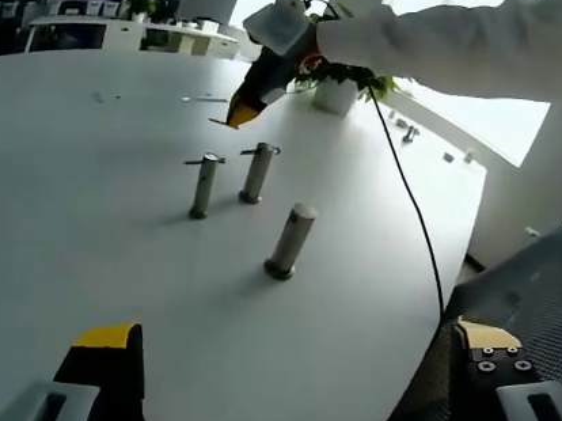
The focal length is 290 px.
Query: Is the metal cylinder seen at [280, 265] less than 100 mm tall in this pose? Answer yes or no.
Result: yes
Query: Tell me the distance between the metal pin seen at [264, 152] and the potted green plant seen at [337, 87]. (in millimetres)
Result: ~662 mm
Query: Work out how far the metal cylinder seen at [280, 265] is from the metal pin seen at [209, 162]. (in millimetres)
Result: ~106 mm
